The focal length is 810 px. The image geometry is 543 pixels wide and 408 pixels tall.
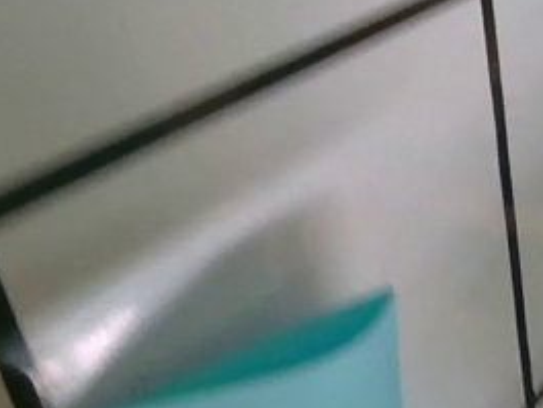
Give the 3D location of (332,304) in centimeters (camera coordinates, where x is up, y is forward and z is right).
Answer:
(-1.6, 13.1, 1.0)

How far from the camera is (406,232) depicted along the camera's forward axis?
141 millimetres

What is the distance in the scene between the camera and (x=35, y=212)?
94 millimetres

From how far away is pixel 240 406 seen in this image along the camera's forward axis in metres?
0.117

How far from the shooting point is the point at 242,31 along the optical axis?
10.8cm

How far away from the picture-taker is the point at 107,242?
10.0cm

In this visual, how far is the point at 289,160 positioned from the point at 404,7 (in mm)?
34

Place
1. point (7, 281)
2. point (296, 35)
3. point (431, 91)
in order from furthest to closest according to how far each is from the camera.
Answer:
point (431, 91), point (296, 35), point (7, 281)

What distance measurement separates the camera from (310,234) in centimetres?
12.4

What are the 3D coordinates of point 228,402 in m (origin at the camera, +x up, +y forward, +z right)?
(-0.027, 0.115, -0.006)

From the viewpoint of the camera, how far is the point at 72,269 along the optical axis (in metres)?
0.098

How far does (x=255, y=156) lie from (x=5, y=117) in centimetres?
3.6

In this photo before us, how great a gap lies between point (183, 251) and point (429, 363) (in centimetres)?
6.5

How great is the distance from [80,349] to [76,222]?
0.016 metres

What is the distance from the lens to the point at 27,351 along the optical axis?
96mm

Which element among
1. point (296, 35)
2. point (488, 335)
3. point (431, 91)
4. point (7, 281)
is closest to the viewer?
point (7, 281)

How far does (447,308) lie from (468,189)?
0.076 ft

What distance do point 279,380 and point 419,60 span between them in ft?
0.187

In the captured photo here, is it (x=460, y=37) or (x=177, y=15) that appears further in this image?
(x=460, y=37)

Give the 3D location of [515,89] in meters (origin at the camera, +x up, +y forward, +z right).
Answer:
(0.023, 0.157, 0.049)

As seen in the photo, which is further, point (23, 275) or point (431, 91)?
point (431, 91)

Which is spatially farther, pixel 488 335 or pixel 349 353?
pixel 488 335

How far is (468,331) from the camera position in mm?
161
